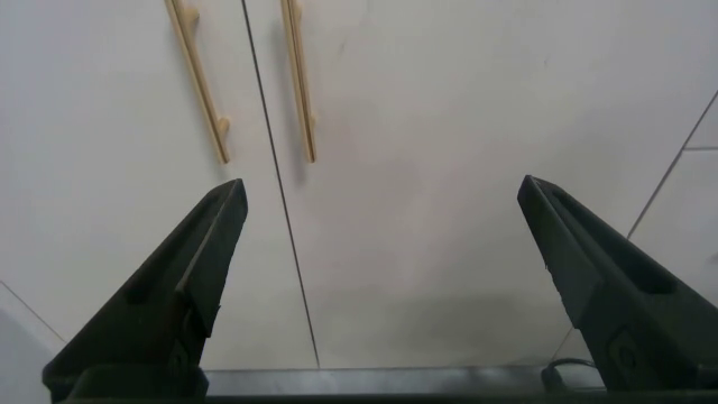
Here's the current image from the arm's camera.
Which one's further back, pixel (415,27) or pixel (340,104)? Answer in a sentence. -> Between pixel (415,27) and pixel (340,104), the object deeper in the scene is pixel (340,104).
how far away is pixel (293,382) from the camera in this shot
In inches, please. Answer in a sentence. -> The distance from the camera to pixel (293,382) comes out to 30.5 inches.
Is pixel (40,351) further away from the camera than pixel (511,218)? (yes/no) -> Yes
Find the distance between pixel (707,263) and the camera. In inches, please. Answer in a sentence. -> Along the camera's viewing axis, pixel (707,263) is 19.0 inches out.
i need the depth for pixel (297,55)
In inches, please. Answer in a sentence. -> Pixel (297,55) lies at roughly 10.7 inches from the camera.
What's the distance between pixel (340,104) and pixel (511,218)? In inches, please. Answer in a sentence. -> The distance from pixel (340,104) to pixel (511,218) is 9.3 inches.
